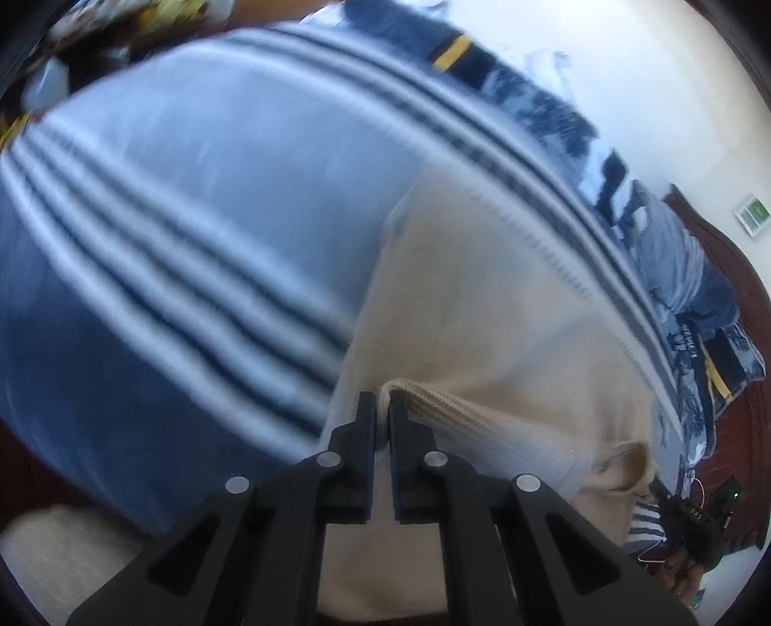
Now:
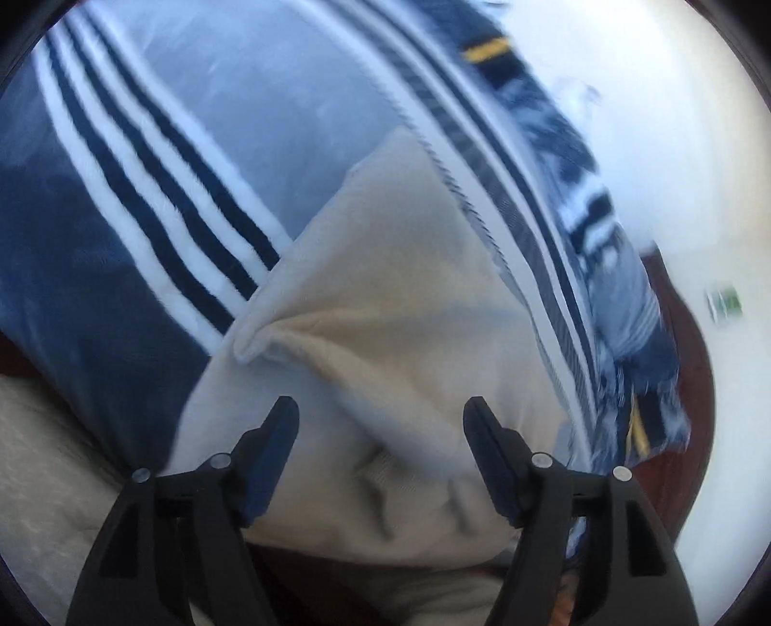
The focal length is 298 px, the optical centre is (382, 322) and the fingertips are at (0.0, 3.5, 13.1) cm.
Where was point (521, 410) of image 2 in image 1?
[618, 406]
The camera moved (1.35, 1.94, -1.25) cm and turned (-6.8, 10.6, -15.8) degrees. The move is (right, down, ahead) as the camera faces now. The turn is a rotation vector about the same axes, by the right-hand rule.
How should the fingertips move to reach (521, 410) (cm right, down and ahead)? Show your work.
Same point in image 1: (618, 406)
Lens distortion: too large to triangulate
Depth ≈ 31.2 cm
Right of the camera ≈ 16.4 cm
Down from the camera ≈ 10.3 cm
Offset = (right, down, depth) − fingertips = (16.4, 10.3, 31.2) − (0.0, 3.5, 13.1) = (16.4, 6.8, 18.1) cm
Would closing now pinch that exact spot? no
